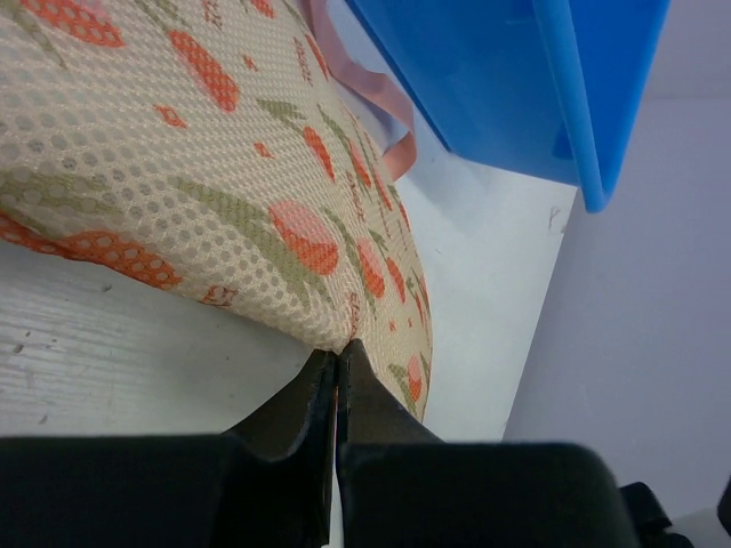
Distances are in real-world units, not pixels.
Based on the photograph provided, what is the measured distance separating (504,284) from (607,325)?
288mm

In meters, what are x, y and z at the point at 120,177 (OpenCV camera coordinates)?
(-0.049, -0.020, 0.086)

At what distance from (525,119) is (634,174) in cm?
64.2

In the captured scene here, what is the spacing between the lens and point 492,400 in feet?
1.977

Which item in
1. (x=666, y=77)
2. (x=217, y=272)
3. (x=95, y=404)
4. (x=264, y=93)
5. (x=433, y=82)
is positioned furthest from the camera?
(x=666, y=77)

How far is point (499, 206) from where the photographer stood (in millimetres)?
486

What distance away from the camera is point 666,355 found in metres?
0.665

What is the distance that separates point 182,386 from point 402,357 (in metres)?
0.112

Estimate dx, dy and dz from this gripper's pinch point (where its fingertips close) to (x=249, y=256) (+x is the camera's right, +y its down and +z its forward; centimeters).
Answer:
(-2.1, -3.0, -4.1)

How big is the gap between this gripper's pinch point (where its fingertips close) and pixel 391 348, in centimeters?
3.0

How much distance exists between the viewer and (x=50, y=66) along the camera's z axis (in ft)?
0.276

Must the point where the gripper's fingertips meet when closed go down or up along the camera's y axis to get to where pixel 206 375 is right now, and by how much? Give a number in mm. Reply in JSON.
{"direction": "down", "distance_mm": 25}

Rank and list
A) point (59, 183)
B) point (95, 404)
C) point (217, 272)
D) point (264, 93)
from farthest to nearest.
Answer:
point (95, 404)
point (264, 93)
point (217, 272)
point (59, 183)

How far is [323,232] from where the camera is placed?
0.467 feet

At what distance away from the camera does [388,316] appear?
17.7 centimetres

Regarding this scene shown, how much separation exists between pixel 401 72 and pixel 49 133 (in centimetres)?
24.5

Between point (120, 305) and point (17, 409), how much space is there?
50 mm

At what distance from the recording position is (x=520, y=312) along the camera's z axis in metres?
0.621

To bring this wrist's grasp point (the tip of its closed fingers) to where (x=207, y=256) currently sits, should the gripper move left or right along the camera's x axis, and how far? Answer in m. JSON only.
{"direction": "left", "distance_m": 0.029}

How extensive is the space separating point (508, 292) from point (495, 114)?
334 mm

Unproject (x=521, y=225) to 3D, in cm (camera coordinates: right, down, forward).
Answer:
(18.5, -6.5, 55.4)

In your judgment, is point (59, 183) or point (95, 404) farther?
point (95, 404)

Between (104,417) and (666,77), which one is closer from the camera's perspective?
(104,417)

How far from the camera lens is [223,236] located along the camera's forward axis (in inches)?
4.02

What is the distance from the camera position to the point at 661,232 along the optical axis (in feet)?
2.372

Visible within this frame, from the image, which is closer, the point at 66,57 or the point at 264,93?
the point at 66,57

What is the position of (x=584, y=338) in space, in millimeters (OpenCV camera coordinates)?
(349, 100, 731)
